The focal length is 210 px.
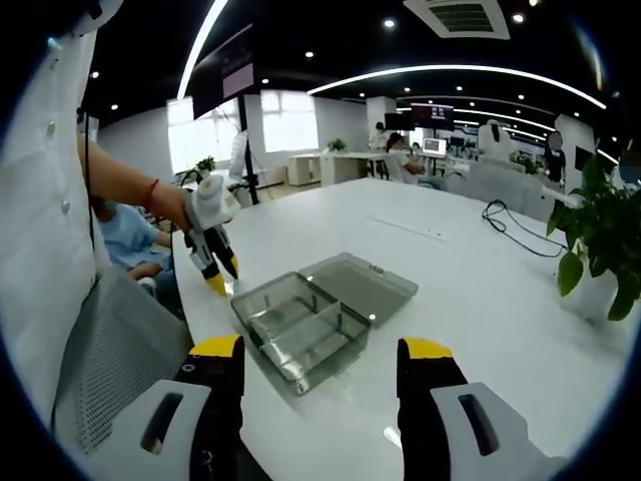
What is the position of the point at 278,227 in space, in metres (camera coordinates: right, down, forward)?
(-0.129, -0.052, 0.637)

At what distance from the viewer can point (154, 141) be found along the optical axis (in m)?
3.20

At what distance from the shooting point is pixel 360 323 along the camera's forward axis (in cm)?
24.2

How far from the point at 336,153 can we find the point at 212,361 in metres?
4.42

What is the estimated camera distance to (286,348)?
8.91 inches

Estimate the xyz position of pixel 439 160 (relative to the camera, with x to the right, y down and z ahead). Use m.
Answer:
(1.717, -1.226, 2.565)

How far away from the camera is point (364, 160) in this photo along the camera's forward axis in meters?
4.25

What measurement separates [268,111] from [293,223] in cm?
530.4

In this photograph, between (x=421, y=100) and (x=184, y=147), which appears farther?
(x=421, y=100)

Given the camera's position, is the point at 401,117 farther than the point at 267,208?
Yes

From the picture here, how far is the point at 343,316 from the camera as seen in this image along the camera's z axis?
0.870 ft

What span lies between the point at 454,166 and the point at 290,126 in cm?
433.7

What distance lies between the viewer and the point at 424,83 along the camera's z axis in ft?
12.11

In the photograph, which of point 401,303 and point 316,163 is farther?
point 316,163

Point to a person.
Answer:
[119,235]

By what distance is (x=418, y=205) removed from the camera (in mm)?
759

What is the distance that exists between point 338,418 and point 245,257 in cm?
40.7

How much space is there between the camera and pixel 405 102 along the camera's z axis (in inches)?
195.15
